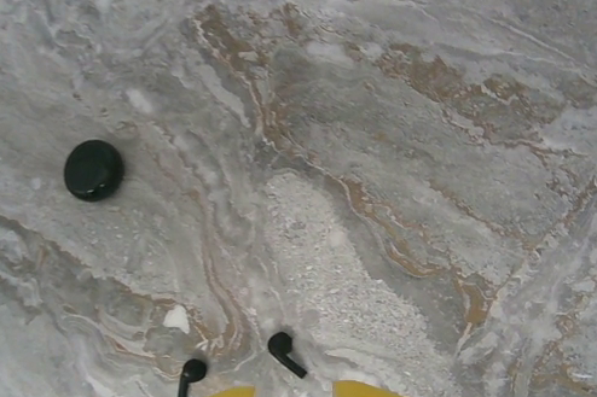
Q1. Which side of the image, right or left, is nearer to the black stemmed earbud at (195, 368)?
A1. left

Q2. If you stood where the camera is, facing the same way, which way, left or right, would you turn your head to look straight at the black stemmed earbud at (195, 368)?
A2. left

